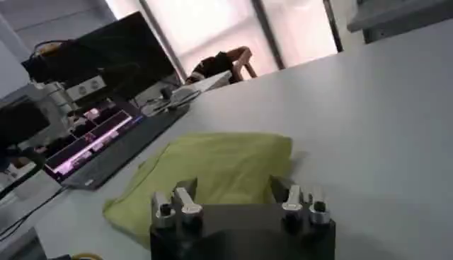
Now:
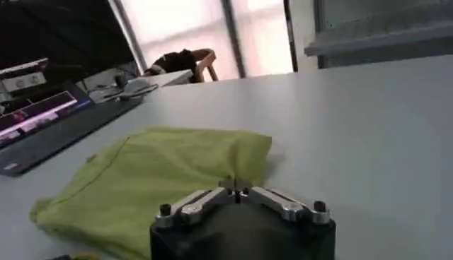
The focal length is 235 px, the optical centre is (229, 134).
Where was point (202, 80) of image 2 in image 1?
[240, 79]
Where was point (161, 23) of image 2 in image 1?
[195, 31]
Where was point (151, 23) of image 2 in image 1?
[186, 33]
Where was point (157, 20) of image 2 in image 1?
[190, 29]
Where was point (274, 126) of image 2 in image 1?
[327, 113]
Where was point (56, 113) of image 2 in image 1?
[117, 131]
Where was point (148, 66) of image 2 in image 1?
[188, 74]
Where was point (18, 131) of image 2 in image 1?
[89, 151]
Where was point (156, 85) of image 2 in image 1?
[199, 91]
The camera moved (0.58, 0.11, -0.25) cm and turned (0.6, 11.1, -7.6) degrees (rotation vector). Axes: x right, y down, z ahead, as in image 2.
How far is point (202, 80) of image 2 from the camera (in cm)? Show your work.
Match in image 1: (240, 79)
Lens distortion: small
With the camera's turn undone = (240, 79) rotated by (-0.6, -11.1, 7.6) degrees = (201, 80)
Parallax in x = 201 - 202 = -1 px, too small to triangulate
Depth ≈ 152.7 cm
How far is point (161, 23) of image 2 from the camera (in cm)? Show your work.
Match in image 1: (195, 31)
Lens distortion: small
With the camera's turn undone = (195, 31) rotated by (-0.6, -11.1, 7.6) degrees = (162, 23)
Parallax in x = 162 - 161 = 1 px, too small to triangulate
Depth ≈ 217.7 cm
